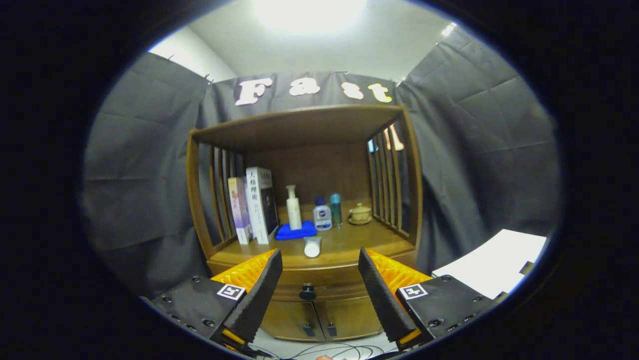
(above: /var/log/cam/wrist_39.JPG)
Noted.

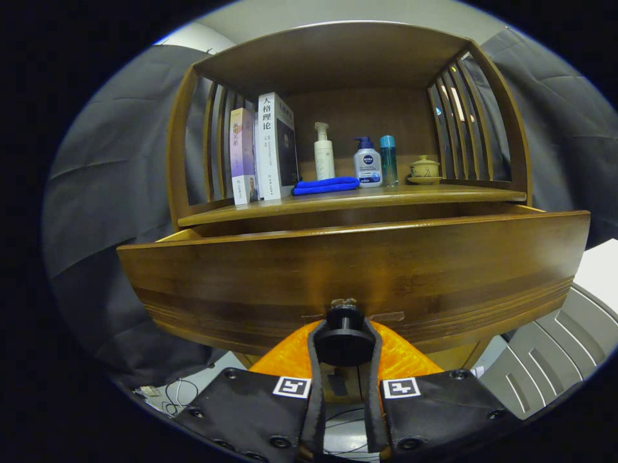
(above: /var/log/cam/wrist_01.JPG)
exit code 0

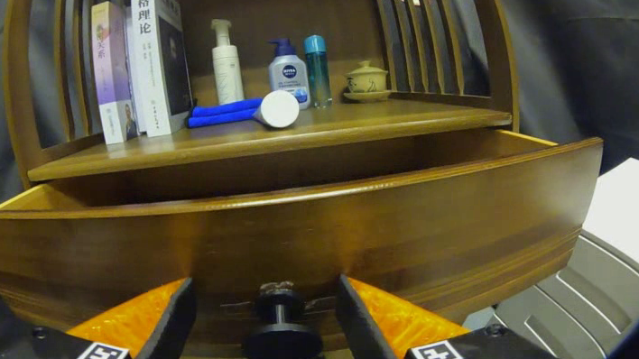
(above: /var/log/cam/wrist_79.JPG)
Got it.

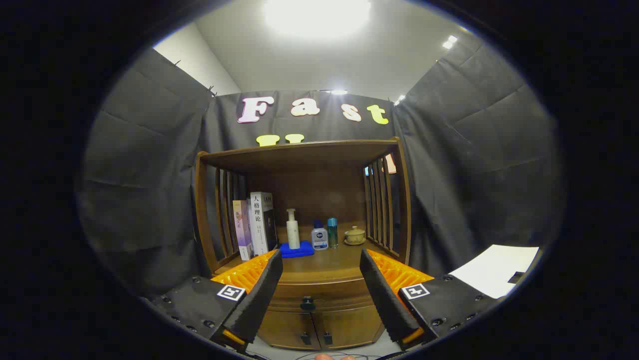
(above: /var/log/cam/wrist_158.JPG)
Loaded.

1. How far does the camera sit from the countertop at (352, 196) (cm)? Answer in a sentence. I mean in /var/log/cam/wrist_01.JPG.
That's 26.4 centimetres.
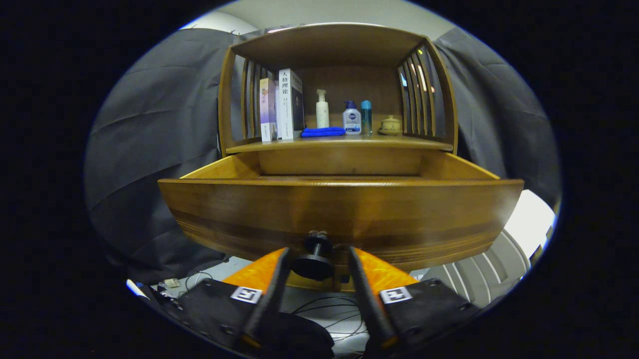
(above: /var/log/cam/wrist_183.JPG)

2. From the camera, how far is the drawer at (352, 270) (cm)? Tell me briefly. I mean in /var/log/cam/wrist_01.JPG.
Roughly 13.5 centimetres from the viewpoint.
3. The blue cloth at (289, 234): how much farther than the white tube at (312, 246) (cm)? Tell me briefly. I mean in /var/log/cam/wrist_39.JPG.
Something like 14.3 centimetres.
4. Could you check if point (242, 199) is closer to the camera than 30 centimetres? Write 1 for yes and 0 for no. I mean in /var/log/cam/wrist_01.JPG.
0
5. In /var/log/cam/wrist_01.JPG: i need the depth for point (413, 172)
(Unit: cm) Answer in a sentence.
I'd say 44.8 centimetres.
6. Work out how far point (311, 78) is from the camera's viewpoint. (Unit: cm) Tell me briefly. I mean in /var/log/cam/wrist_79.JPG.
About 47.8 centimetres.
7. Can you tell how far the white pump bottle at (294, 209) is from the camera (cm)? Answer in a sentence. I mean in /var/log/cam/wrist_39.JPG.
That's 56.9 centimetres.
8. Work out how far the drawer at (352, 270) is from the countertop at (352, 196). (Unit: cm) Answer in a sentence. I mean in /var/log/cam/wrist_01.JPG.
That's roughly 15.5 centimetres.
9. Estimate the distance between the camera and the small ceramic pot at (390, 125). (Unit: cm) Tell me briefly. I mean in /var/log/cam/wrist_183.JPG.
Maybe 50.3 centimetres.
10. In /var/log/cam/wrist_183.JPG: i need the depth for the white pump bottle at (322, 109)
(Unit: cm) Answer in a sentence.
It's about 50.9 centimetres away.
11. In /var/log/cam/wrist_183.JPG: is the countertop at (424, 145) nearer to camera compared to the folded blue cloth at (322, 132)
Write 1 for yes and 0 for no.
1
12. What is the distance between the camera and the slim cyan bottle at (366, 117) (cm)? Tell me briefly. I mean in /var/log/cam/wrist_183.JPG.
Roughly 50.8 centimetres.
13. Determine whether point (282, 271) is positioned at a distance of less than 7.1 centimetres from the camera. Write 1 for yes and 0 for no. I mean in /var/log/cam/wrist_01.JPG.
0
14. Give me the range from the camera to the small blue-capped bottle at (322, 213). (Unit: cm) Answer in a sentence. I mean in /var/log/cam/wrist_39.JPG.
It's roughly 56.2 centimetres from the lens.
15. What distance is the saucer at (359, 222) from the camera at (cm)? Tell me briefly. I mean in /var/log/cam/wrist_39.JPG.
57.9 centimetres from the camera.
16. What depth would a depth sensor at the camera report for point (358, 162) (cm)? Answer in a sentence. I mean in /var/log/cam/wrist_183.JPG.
I'd estimate 40.1 centimetres.
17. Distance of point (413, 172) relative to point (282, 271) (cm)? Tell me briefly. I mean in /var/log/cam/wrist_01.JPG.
Estimated: 45.1 centimetres.
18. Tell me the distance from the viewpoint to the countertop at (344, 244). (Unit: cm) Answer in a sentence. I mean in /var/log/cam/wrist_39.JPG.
The countertop at (344, 244) sits about 42.4 centimetres away.
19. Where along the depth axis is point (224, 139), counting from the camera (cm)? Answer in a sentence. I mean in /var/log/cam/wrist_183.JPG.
The camera is 33.9 centimetres from point (224, 139).
